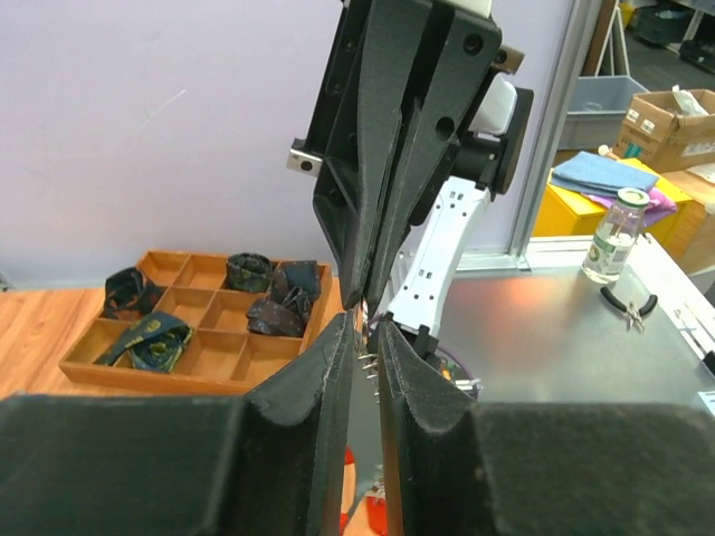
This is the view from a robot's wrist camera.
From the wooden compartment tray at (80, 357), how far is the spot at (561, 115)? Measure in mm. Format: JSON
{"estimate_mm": 815}

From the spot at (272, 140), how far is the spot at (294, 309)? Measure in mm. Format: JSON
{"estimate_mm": 272}

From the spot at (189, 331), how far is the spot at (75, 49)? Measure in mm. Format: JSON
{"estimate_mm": 417}

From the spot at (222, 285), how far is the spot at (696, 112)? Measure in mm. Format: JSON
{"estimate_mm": 1525}

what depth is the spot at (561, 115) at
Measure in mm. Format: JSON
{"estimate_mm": 664}

